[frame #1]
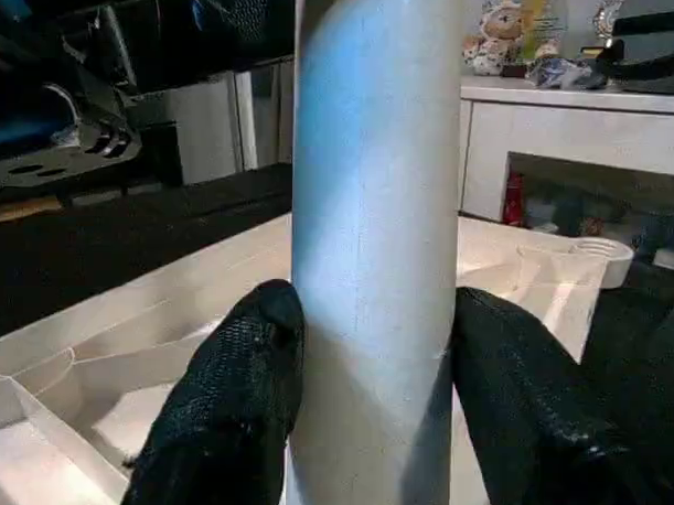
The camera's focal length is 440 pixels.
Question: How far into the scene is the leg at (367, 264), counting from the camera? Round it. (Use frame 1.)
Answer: 10 cm.

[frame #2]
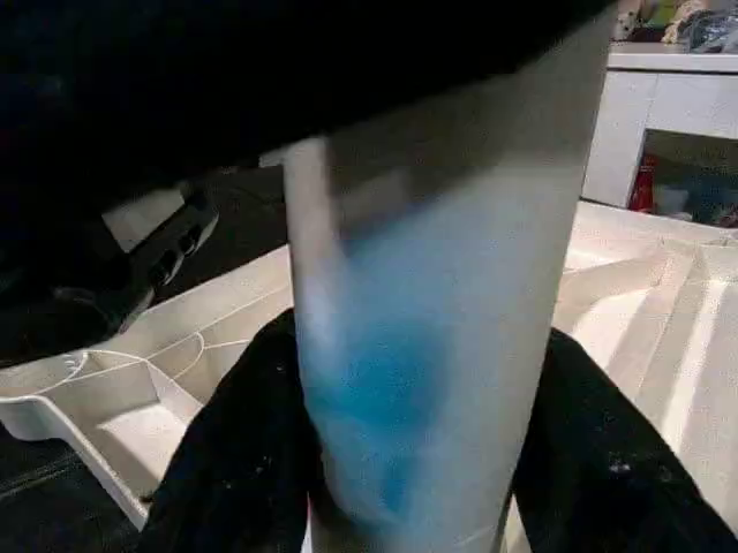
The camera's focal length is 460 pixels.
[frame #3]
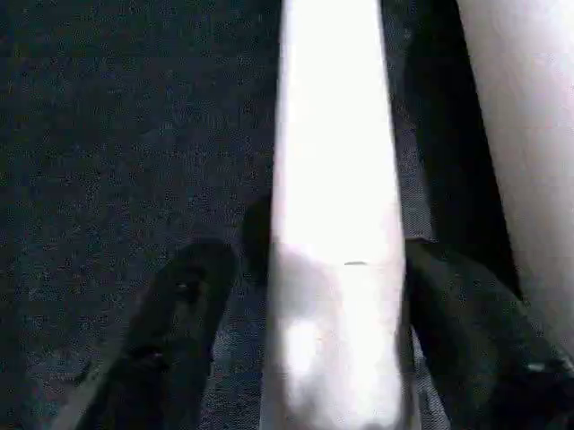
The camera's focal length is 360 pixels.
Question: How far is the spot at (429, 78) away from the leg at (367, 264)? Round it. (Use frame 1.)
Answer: 4 cm.

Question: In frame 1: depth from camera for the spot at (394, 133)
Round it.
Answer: 10 cm.

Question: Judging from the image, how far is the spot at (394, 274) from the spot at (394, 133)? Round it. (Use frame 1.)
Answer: 3 cm.

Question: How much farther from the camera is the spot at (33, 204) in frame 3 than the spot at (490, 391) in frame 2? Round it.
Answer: 11 cm.

